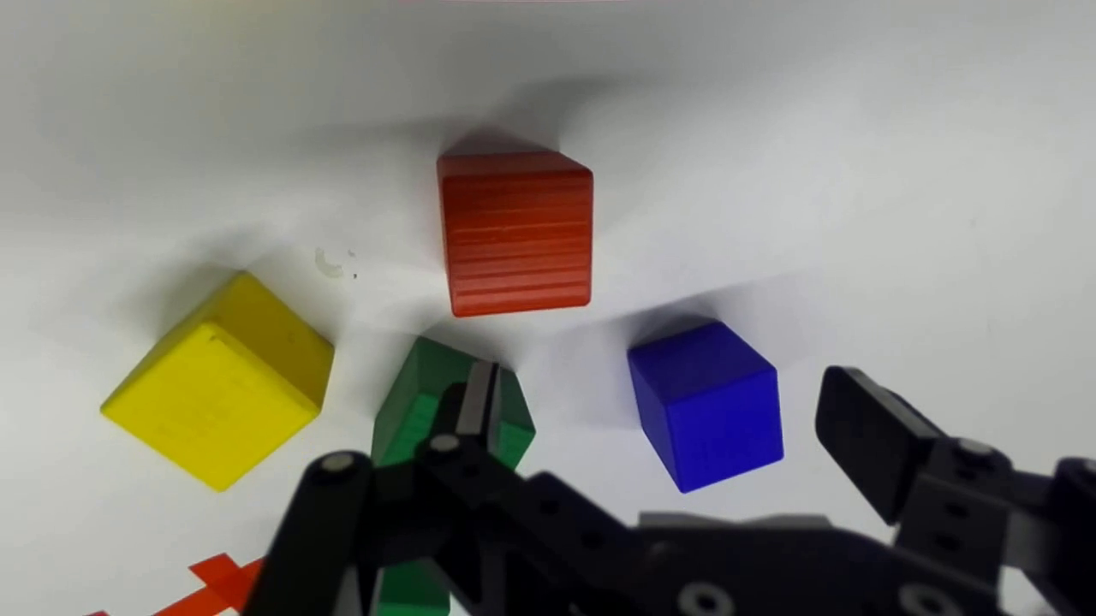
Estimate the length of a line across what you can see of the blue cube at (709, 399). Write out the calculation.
Physical size ≈ 6.7 cm
Endpoints: (686, 330), (735, 475)
Size in pixels = √((735 - 686)² + (475 - 330)²) = 153 px
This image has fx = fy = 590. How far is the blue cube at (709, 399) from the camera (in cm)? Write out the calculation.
Distance from the camera = focal length · physical size / size in pixels = 590 · 6.7 / 153 = 25.8 cm
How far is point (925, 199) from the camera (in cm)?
28.0
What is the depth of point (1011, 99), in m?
0.268
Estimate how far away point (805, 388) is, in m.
0.311
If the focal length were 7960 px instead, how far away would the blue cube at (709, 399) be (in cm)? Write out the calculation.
Distance from the camera = focal length · physical size / size in pixels = 7960 · 6.7 / 153 = 348.6 cm
